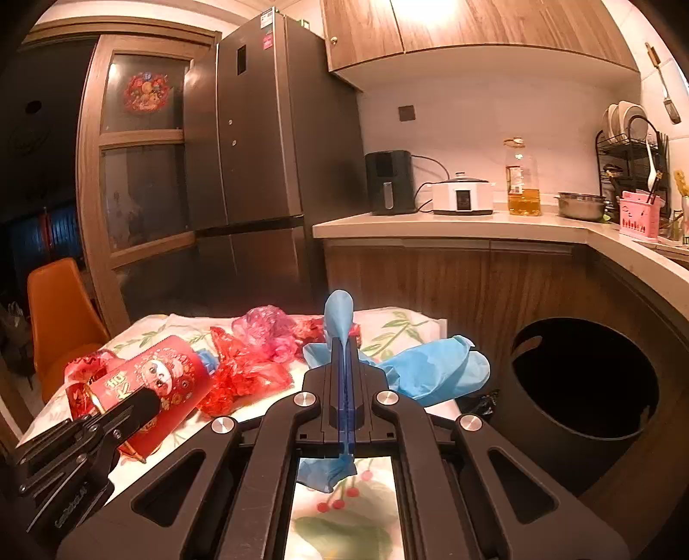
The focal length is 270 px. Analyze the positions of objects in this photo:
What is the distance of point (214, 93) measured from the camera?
89.1cm

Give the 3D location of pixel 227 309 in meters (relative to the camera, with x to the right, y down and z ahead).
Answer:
(-0.593, 0.139, 1.276)

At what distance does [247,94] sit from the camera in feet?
2.675

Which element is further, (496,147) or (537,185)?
(496,147)

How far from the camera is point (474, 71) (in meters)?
0.895

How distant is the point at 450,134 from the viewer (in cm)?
113.3

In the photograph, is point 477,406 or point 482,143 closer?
point 477,406

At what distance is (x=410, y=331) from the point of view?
499 mm

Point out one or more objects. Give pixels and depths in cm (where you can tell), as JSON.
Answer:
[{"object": "wooden counter", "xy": [452, 224], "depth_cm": 77.1}, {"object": "orange chair", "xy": [60, 310]}, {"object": "blue disposable glove", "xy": [435, 370]}, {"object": "pink bag", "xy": [267, 327], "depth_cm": 40.4}, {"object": "fridge", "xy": [258, 150], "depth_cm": 88.1}, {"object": "black bin", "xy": [585, 379]}]

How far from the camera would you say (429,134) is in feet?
3.886

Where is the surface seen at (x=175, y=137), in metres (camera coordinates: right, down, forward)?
(-0.923, -0.795, 1.088)

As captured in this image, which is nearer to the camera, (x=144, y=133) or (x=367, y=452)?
(x=367, y=452)

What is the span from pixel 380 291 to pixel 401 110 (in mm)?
1006

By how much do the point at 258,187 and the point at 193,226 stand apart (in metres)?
0.560

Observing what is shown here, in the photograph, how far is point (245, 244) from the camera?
3.474ft

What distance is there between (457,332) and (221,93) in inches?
54.88

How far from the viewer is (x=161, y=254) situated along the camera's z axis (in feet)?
3.759

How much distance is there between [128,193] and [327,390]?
1.447m
